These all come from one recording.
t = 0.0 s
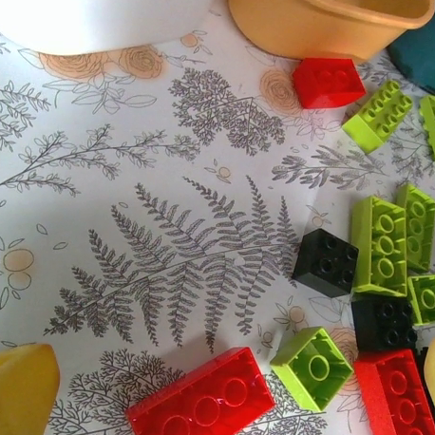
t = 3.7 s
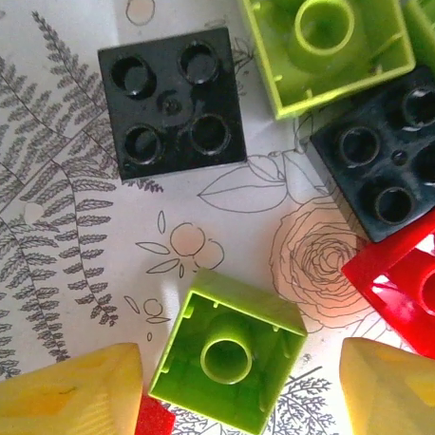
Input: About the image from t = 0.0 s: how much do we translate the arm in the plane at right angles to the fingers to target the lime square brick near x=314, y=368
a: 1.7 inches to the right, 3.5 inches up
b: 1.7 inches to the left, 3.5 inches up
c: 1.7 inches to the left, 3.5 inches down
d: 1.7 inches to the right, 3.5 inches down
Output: d
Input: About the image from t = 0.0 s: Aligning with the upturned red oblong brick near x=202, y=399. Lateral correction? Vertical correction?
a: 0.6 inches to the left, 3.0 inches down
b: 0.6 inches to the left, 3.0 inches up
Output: a
